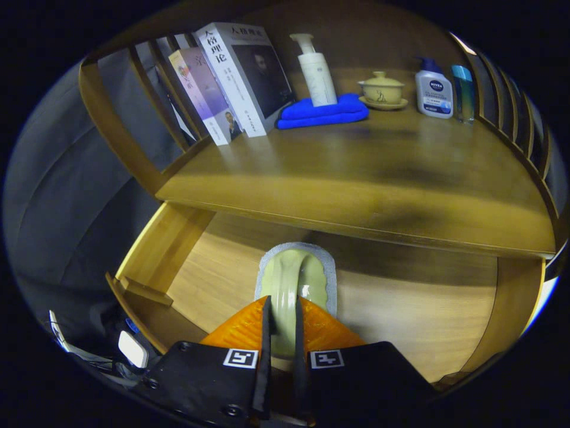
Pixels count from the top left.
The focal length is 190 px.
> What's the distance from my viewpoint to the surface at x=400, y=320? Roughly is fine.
Measured from the camera, the surface at x=400, y=320 is 6 inches away.
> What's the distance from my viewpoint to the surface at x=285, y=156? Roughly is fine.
Measured from the camera, the surface at x=285, y=156 is 8 inches away.
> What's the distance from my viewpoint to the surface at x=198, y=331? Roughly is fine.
Measured from the camera, the surface at x=198, y=331 is 7 inches away.
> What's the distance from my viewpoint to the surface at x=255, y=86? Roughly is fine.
Measured from the camera, the surface at x=255, y=86 is 9 inches away.
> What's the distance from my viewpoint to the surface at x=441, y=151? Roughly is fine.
Measured from the camera, the surface at x=441, y=151 is 6 inches away.
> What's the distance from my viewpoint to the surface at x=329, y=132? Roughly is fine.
Measured from the camera, the surface at x=329, y=132 is 9 inches away.
